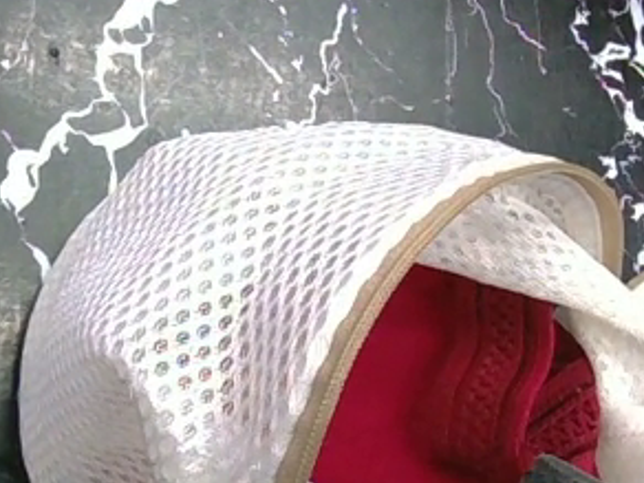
Measured from the camera, the point at column 444, row 117 is 370 millimeters away.
Comparing how far the point at column 179, row 473 and the point at column 43, row 162 are from the camera, the farther is the point at column 43, row 162.
The point at column 620, row 54 has a depth from the camera of 415 millimeters.
Comparing the point at column 274, row 60 with the point at column 607, row 398, the object at greater depth is the point at column 274, row 60.
The depth at the point at column 320, row 226 is 187 millimeters.
From the point at column 620, row 54 to the point at column 444, row 117 it is 94 millimeters.
